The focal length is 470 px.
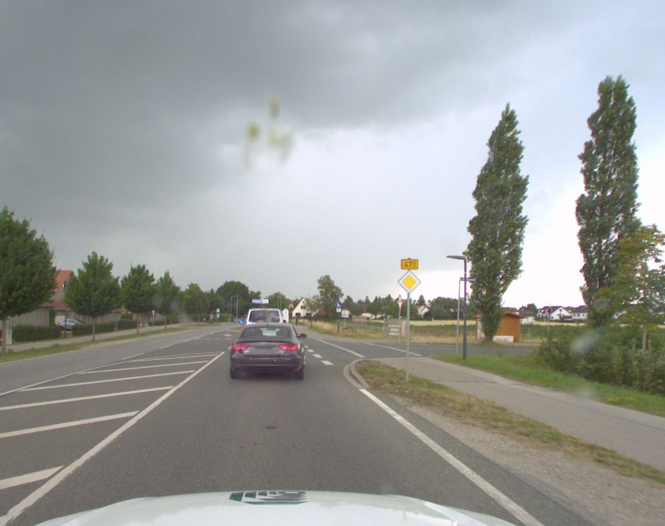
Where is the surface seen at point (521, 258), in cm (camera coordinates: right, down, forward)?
(1154, -11, 3194)

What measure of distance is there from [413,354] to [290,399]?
49.6 ft

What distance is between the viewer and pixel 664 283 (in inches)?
665

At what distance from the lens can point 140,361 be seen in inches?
598

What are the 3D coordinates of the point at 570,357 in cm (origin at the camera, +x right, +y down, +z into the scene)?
(767, 318, 1663)

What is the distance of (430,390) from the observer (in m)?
9.79

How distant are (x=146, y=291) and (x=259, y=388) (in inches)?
1512

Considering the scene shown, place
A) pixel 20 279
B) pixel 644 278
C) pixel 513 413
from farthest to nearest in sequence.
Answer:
pixel 20 279, pixel 644 278, pixel 513 413

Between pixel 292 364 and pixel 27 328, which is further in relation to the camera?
pixel 27 328

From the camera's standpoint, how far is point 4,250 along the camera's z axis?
20.8 meters

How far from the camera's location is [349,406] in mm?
7761

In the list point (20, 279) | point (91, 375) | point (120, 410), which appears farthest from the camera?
point (20, 279)

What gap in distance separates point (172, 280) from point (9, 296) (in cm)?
3753

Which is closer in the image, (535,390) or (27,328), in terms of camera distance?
(535,390)

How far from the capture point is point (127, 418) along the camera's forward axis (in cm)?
646

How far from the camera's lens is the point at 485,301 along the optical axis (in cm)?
3227

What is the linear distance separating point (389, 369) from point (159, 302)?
37.3 m

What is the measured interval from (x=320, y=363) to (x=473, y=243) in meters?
20.3

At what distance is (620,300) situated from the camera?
17.4 m

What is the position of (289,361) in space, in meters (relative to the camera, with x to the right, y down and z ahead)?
(-1.04, 2.19, 10.33)

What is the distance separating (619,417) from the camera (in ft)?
28.5

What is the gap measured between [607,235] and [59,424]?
112 feet

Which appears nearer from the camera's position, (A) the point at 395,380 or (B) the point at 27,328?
(A) the point at 395,380
